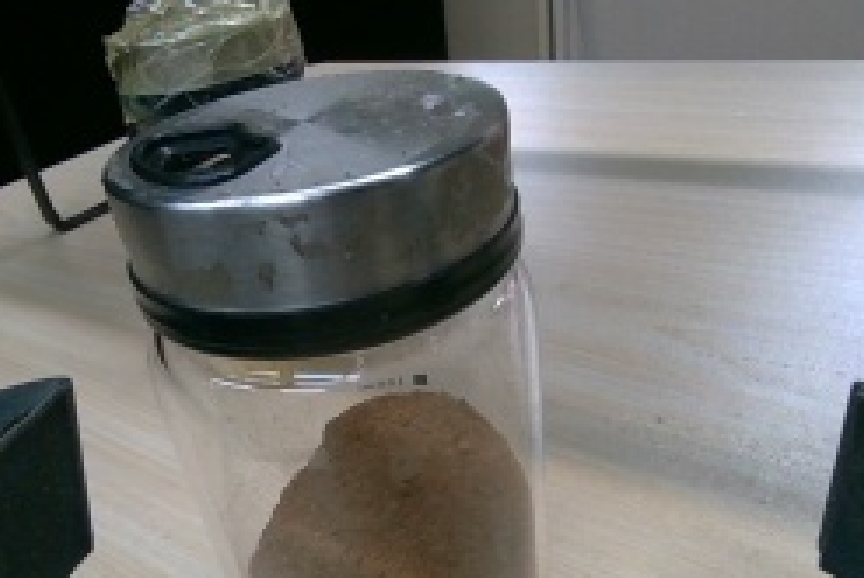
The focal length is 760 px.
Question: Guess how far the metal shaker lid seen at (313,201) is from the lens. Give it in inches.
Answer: 3.2 in

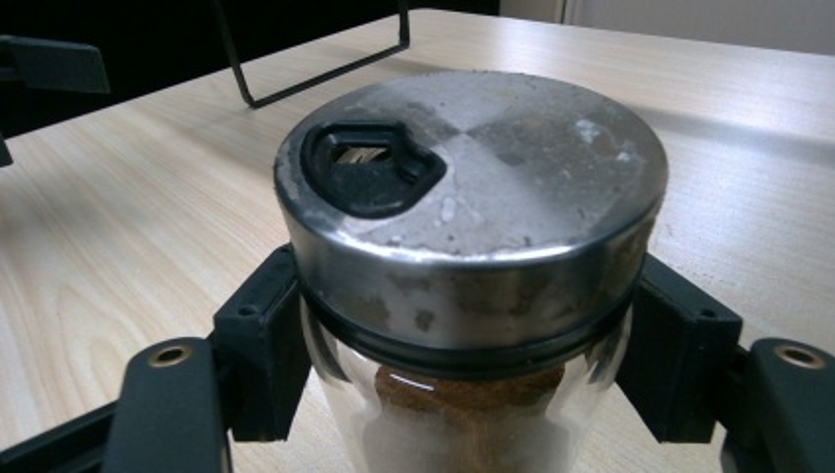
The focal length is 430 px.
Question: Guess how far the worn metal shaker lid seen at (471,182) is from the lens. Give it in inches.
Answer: 1.7 in

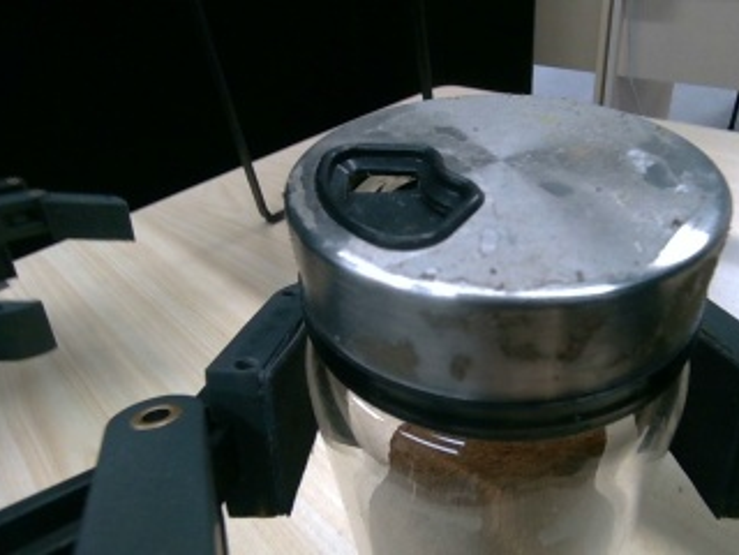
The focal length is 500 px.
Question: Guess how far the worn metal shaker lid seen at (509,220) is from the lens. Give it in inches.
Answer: 2.4 in

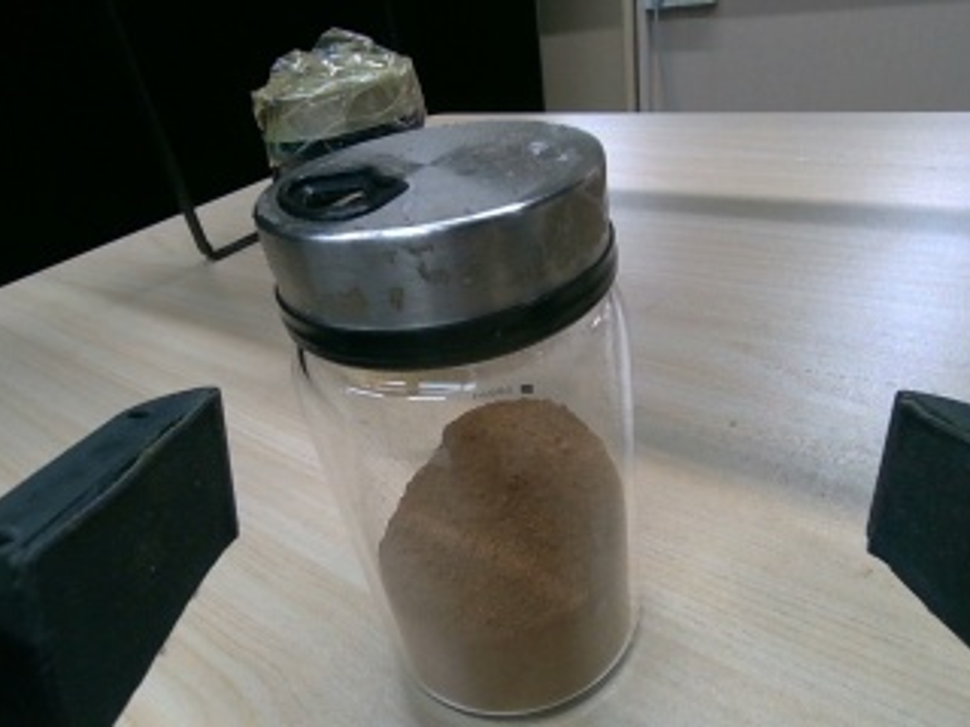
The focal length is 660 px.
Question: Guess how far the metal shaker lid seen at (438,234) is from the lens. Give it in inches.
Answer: 3.2 in

